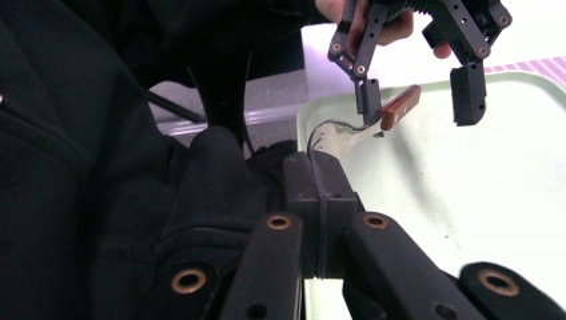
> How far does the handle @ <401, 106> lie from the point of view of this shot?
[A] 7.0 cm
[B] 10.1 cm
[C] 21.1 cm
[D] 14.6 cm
[C]
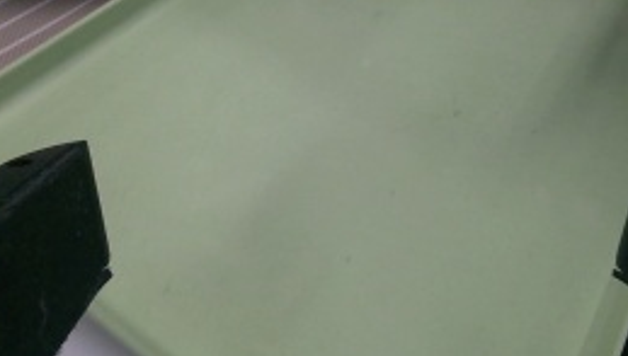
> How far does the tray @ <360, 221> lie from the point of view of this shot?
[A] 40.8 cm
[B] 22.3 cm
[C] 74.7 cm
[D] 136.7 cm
[B]
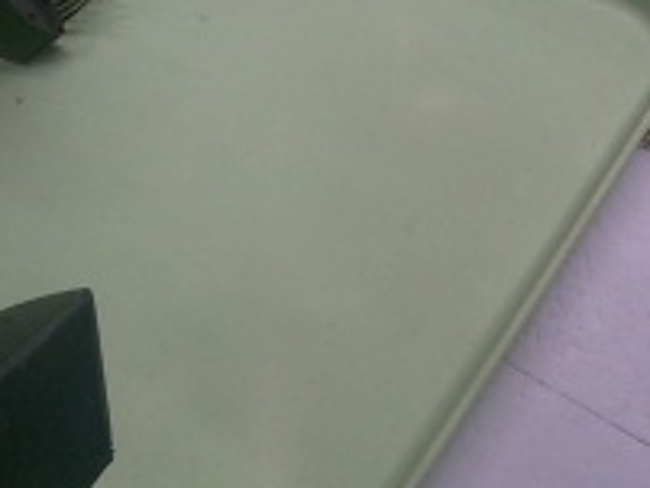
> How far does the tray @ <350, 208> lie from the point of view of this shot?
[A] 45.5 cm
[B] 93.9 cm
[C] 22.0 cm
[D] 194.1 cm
[C]
